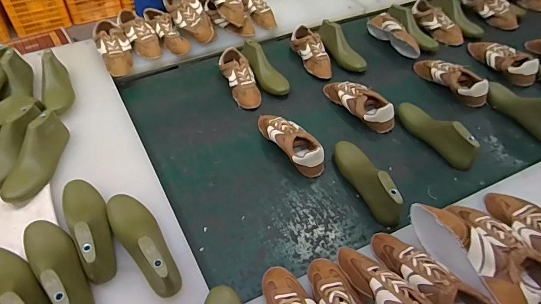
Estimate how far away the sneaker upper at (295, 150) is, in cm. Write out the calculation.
Edges: (263, 115), (322, 173)
Physical size: about 22.1 cm
Size in the image = sqrt((322 - 263)^2 + (173 - 115)^2) = 83 px
Focal length: about 350 px
Distance from the camera = focal length * physical size / size in the image = 350 * 22.1 / 83 = 93.2 cm
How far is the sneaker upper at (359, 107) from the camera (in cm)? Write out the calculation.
Edges: (328, 83), (392, 129)
Physical size: about 23.5 cm
Size in the image = sqrt((392 - 328)^2 + (129 - 83)^2) = 79 px
Distance from the camera = focal length * physical size / size in the image = 350 * 23.5 / 79 = 104.1 cm
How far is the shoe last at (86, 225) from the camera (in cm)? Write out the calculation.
Edges: (74, 180), (108, 281)
Physical size: about 21.8 cm
Size in the image = sqrt((108 - 74)^2 + (281 - 180)^2) = 107 px
Distance from the camera = focal length * physical size / size in the image = 350 * 21.8 / 107 = 71.3 cm
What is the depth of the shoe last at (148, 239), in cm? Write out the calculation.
Edges: (112, 196), (179, 291)
Physical size: about 22.7 cm
Size in the image = sqrt((179 - 112)^2 + (291 - 196)^2) = 116 px
Distance from the camera = focal length * physical size / size in the image = 350 * 22.7 / 116 = 68.5 cm
